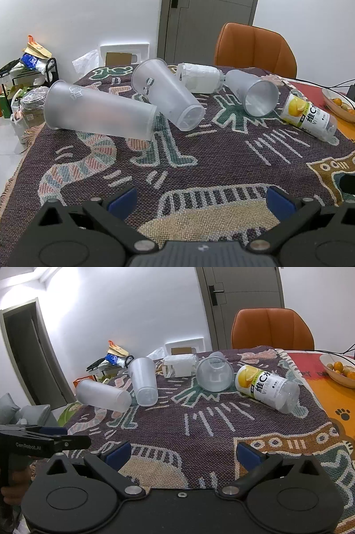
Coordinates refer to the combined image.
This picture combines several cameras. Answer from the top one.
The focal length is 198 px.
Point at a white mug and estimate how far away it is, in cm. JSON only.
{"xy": [200, 78], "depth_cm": 41.2}
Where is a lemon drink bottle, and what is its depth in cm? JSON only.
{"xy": [309, 115], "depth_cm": 36.0}
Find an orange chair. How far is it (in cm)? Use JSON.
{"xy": [254, 48], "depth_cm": 87.8}
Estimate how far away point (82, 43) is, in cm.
132.7
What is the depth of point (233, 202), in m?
0.236
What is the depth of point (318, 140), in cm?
37.3
